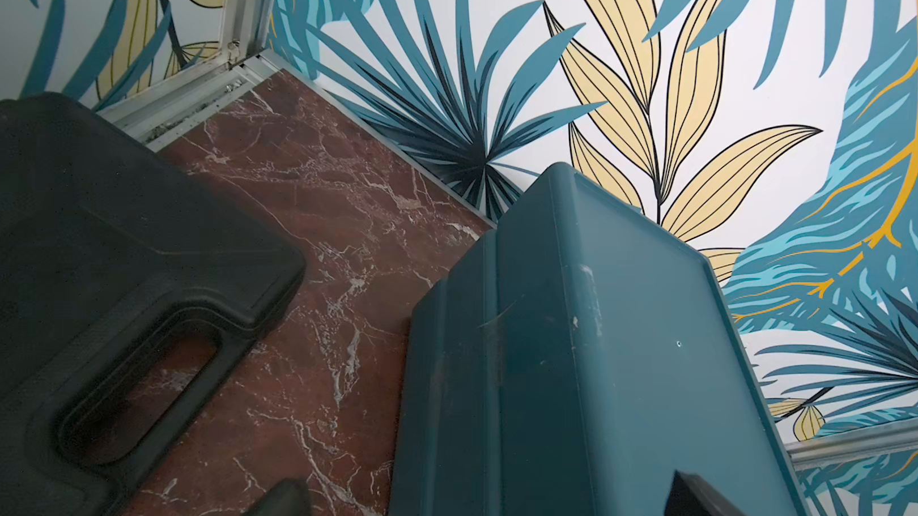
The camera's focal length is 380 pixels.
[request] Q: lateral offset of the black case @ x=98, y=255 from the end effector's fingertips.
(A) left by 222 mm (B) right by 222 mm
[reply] A
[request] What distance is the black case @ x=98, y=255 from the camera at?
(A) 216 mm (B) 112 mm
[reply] A
